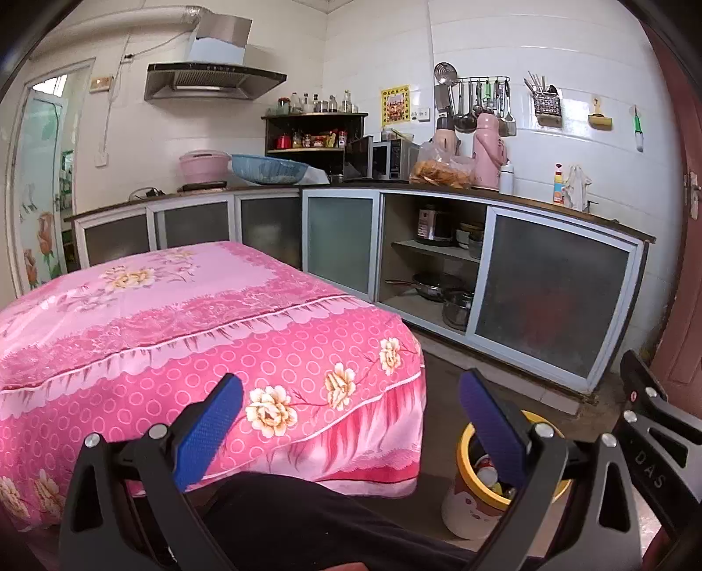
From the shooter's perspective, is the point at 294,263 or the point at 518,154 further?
the point at 294,263

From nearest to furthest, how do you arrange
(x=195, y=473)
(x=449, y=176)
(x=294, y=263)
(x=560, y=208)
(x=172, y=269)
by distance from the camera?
(x=195, y=473)
(x=172, y=269)
(x=560, y=208)
(x=449, y=176)
(x=294, y=263)

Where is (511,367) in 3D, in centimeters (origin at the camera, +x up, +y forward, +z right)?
(-28.1, 94.4, 65.7)

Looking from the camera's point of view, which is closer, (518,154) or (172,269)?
(172,269)

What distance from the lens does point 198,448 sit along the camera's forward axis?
68 mm

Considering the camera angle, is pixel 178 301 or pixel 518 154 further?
pixel 518 154

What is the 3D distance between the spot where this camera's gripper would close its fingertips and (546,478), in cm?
10.1

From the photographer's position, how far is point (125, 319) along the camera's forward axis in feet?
0.95

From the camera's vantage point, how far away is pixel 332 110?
1799mm

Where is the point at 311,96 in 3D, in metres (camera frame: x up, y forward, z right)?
(1.795, 1.889, -0.351)

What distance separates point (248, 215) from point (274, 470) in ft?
4.80

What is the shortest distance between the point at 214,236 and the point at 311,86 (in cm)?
173.3

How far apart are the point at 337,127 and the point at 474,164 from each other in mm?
1395

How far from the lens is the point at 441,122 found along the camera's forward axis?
118.4 cm

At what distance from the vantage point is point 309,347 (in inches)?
11.42

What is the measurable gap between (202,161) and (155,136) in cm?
52.3

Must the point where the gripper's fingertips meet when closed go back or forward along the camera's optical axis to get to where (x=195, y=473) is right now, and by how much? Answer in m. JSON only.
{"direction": "back", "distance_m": 0.068}

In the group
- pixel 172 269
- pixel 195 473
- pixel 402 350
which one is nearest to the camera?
pixel 195 473

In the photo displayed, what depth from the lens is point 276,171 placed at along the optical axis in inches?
55.21

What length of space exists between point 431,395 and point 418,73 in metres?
1.96

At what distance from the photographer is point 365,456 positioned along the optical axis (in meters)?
0.35

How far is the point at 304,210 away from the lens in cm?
162.6

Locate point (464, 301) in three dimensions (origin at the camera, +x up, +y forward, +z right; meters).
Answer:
(-0.011, 1.182, 0.527)

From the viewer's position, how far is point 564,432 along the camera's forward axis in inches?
26.88

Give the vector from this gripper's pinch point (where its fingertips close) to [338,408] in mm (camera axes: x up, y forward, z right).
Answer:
(-85, 148, -13)

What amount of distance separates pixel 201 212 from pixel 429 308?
131.2 centimetres

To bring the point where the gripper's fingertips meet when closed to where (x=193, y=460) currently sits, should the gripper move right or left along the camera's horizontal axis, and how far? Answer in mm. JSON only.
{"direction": "left", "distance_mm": 50}
